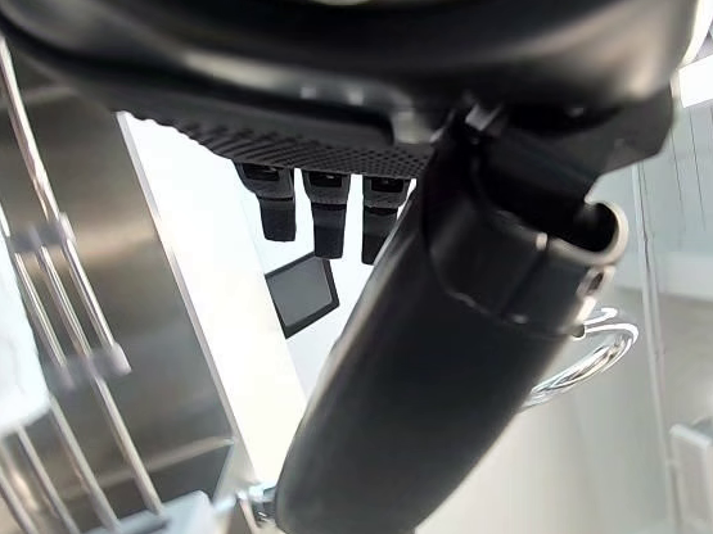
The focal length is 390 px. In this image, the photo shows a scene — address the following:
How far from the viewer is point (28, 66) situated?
367 millimetres

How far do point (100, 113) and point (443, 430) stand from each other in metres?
0.466

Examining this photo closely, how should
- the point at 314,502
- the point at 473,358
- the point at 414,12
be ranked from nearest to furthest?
the point at 414,12, the point at 473,358, the point at 314,502

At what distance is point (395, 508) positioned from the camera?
0.083 m

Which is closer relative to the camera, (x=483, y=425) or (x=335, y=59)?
(x=335, y=59)

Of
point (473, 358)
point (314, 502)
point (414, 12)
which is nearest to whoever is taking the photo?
point (414, 12)

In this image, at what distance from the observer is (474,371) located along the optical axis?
63 millimetres

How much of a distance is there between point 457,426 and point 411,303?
0.087ft

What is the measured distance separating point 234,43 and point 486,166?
3.5cm

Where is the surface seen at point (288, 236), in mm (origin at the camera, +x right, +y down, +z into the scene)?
(-28, -13, 166)

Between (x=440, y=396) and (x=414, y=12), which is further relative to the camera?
(x=440, y=396)

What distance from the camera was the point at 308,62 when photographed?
46 mm

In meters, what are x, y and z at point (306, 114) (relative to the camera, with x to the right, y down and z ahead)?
(-0.007, -0.021, 0.055)

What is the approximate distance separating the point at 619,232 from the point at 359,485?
70 mm

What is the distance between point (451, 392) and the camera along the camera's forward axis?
0.066 m

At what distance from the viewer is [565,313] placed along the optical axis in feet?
0.188

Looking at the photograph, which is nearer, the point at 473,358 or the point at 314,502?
the point at 473,358

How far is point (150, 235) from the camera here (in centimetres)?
43.1

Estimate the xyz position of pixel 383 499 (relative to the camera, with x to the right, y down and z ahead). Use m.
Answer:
(0.006, 0.050, 0.083)

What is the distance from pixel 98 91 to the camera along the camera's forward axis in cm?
5.5

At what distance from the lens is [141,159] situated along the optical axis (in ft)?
1.472

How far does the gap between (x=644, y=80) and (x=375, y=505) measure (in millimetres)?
90
